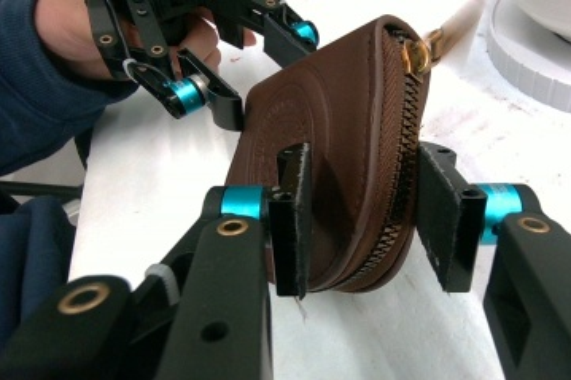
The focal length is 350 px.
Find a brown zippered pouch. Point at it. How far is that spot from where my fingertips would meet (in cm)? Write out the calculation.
Where the fingertips would meet: pixel (362, 210), depth ≈ 11.2 cm
Brown zippered pouch: pixel (341, 102), depth ≈ 10.3 cm
Forward = object depth - fingertip depth = 10.3 - 11.2 = -0.9 cm
Right of the fingertips ≈ -0.7 cm
Down from the fingertips ≈ -3.3 cm
Straight-line distance = sqrt(forward^2 + right^2 + down^2) = sqrt((-0.9)^2 + (-0.7)^2 + (-3.3)^2) = 3.5 cm
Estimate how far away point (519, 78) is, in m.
0.179
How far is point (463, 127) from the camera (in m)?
0.177
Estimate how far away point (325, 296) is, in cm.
14.4
